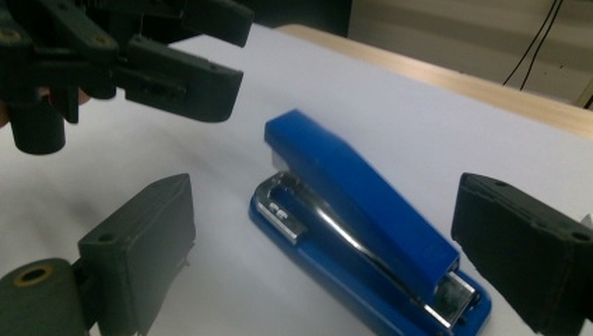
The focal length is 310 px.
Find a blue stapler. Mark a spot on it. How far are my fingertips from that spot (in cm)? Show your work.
Where the fingertips would meet: at (320, 185), depth ≈ 11.2 cm
Blue stapler: at (336, 219), depth ≈ 15.4 cm
Forward = object depth - fingertip depth = 15.4 - 11.2 = 4.2 cm
Right of the fingertips ≈ 1.2 cm
Down from the fingertips ≈ 2.0 cm
Straight-line distance = √(forward² + right² + down²) = √(4.2² + 1.2² + 2.0²) = 4.8 cm
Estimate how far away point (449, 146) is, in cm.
23.8
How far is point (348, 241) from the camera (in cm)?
14.8
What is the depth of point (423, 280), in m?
0.120
